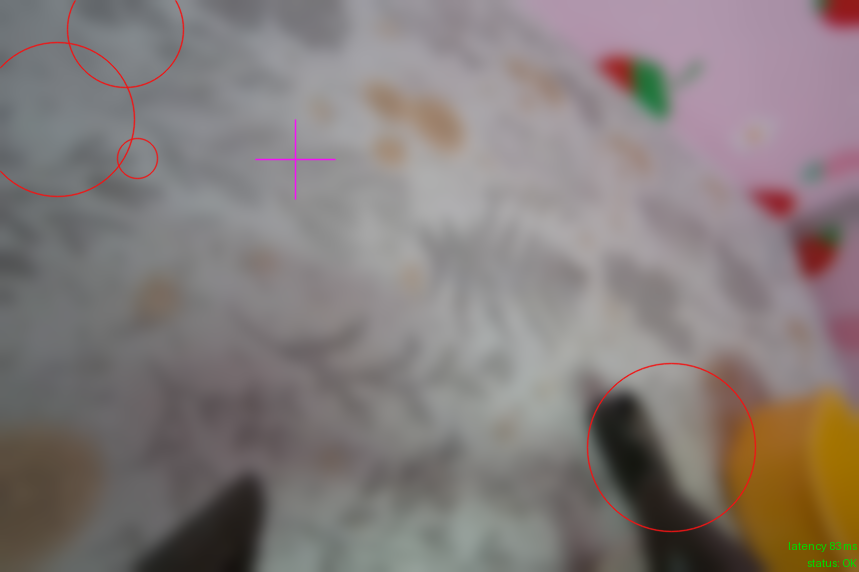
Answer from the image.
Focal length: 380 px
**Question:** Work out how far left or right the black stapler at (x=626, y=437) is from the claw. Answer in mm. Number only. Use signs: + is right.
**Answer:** +110

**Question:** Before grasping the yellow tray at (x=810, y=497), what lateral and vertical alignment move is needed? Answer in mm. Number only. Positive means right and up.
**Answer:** [+246, -156]

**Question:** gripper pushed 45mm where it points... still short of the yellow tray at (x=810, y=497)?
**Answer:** Yes.

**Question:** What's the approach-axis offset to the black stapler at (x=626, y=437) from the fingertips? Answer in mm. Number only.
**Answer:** 107

